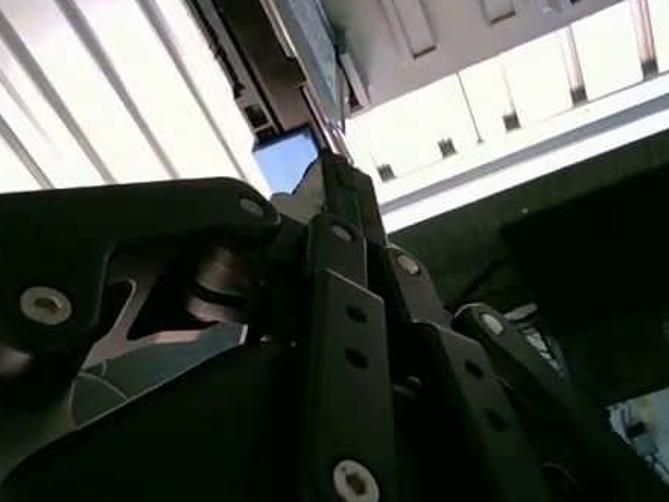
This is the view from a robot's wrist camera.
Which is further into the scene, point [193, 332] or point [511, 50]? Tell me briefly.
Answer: Point [511, 50] is deeper.
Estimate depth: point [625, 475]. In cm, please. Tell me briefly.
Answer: Around 9.4 cm.
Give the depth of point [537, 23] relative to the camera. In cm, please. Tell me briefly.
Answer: Point [537, 23] sits about 31.9 cm away.
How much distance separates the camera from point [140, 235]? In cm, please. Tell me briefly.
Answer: The depth is 9.1 cm.
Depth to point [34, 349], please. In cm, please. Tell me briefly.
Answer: The depth is 6.7 cm.
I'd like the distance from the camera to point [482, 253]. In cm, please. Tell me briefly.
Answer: The depth is 140.1 cm.
